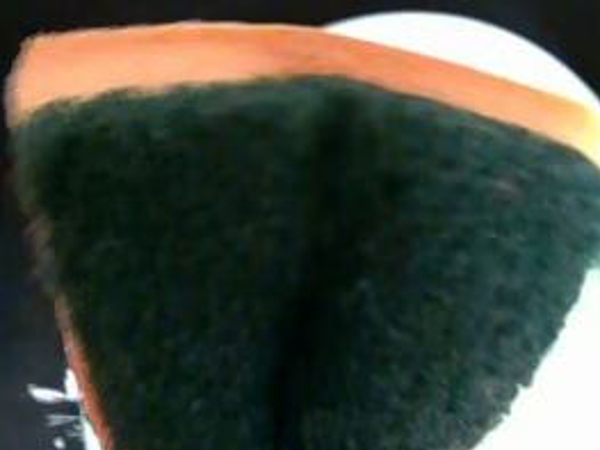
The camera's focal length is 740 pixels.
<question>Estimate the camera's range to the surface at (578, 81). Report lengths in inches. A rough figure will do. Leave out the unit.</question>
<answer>10</answer>
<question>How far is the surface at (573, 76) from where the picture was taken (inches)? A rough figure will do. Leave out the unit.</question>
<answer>10</answer>
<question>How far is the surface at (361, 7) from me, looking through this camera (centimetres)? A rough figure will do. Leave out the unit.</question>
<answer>22</answer>
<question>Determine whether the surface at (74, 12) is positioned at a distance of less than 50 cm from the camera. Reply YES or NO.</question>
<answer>YES</answer>
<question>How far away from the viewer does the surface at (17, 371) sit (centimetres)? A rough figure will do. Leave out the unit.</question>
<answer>19</answer>
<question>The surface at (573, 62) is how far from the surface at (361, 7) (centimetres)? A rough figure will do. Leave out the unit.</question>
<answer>8</answer>
